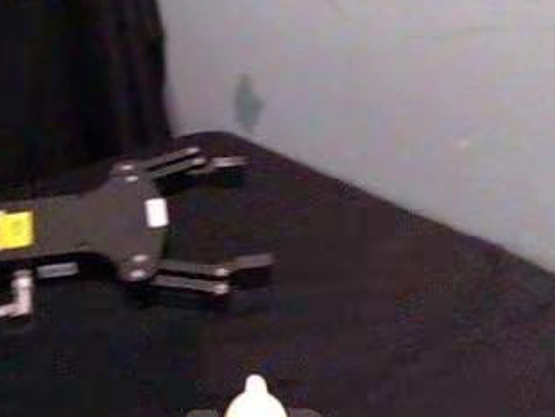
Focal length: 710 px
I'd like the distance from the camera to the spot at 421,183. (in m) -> Depth: 0.626 meters.
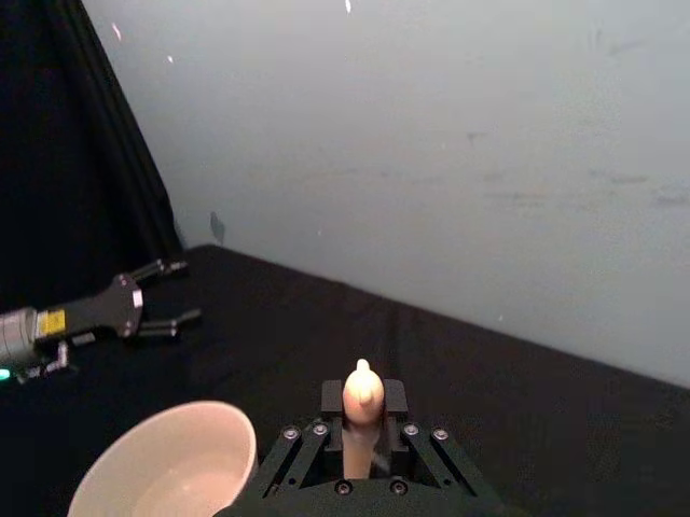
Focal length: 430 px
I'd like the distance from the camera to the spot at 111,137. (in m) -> Depth: 0.926 meters.
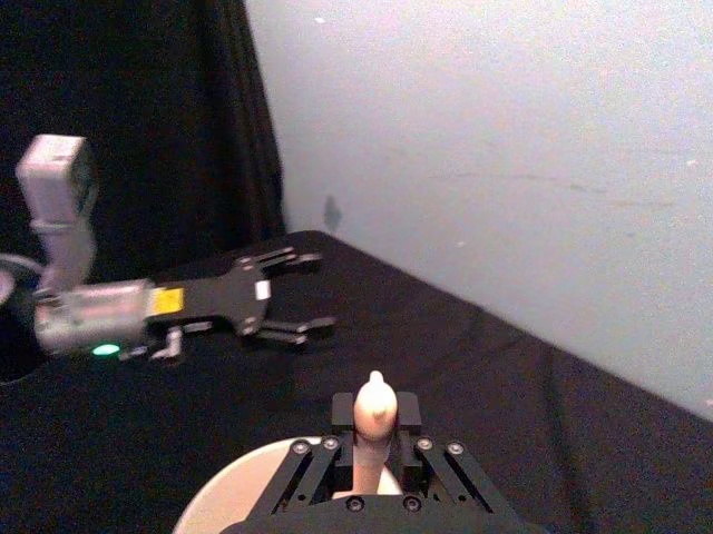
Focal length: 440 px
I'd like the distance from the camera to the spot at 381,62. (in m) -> Depth: 0.578 meters.
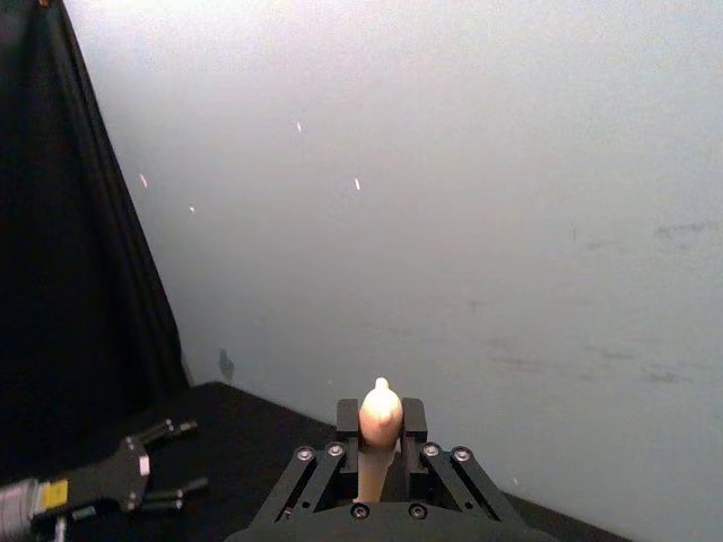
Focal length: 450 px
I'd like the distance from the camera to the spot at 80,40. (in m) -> Depth: 0.952 meters.
